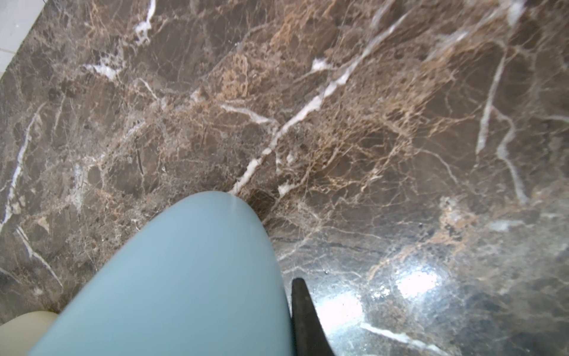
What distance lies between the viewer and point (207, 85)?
12.9cm

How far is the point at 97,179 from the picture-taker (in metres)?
0.164

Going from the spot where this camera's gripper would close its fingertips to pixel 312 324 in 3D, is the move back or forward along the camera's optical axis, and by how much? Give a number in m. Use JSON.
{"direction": "back", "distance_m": 0.028}

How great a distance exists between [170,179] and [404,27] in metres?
0.170

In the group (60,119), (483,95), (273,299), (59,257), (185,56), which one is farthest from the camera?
(59,257)

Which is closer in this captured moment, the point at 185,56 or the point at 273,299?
the point at 273,299

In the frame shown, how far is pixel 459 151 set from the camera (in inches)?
4.19

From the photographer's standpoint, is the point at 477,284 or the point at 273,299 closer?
the point at 273,299

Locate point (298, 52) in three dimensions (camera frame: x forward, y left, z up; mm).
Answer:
(115, -8, 66)

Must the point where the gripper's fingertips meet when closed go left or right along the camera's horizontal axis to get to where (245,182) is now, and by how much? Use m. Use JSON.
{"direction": "left", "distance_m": 0.025}

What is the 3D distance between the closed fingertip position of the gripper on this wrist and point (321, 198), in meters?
0.055

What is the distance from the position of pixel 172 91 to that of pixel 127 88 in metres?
0.037

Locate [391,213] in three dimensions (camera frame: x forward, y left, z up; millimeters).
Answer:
(119, -64, -21)

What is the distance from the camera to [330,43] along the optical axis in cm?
11.0

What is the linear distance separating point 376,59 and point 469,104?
0.169 ft

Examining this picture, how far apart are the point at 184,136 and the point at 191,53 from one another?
0.050m

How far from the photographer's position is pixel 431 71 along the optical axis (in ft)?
0.338

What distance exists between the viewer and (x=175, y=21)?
0.126 m

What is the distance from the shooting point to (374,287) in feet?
0.426

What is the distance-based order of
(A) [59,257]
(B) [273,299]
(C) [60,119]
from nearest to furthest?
(B) [273,299] → (C) [60,119] → (A) [59,257]

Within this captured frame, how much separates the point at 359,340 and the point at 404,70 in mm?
163

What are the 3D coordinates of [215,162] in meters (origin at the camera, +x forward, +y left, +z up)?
(0.138, 0.047, 0.009)

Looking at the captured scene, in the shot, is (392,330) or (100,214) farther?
(100,214)

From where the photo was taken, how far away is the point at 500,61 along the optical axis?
96 mm

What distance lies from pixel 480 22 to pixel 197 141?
16.6 cm

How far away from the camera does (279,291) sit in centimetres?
8.9

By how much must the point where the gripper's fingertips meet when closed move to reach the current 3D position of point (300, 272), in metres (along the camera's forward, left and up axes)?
(0.045, -0.013, -0.012)
